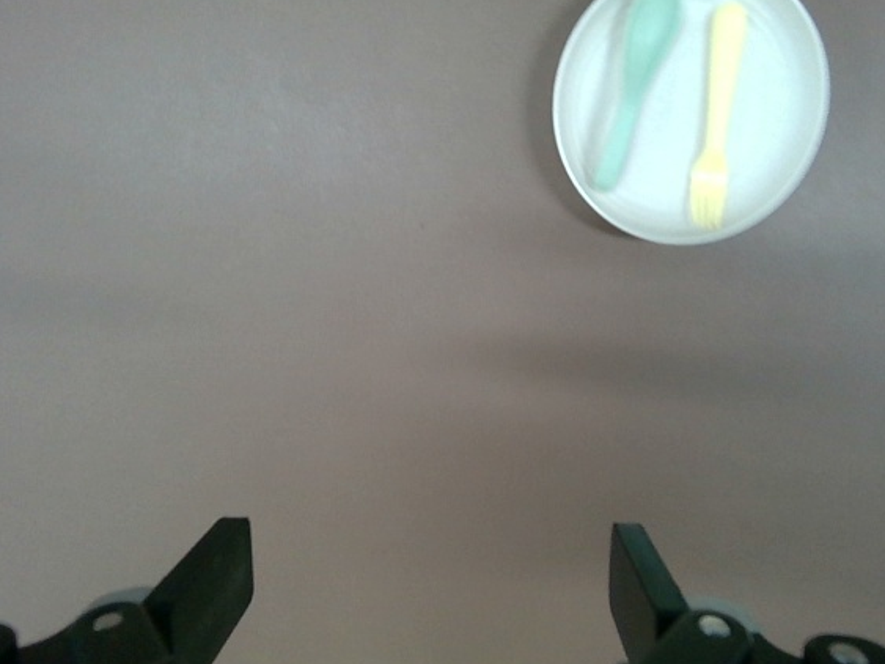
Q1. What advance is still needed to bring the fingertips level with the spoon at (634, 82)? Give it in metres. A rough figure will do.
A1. approximately 0.31 m

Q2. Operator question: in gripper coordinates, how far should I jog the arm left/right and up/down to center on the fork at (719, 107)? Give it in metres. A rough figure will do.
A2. 0.20 m to the right, 0.20 m up

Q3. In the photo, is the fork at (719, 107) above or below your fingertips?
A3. above

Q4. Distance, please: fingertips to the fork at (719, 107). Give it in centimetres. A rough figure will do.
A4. approximately 42 cm

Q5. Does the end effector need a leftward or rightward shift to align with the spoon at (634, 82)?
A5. right

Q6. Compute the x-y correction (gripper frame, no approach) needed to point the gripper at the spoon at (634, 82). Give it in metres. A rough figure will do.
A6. 0.13 m to the right, 0.22 m up

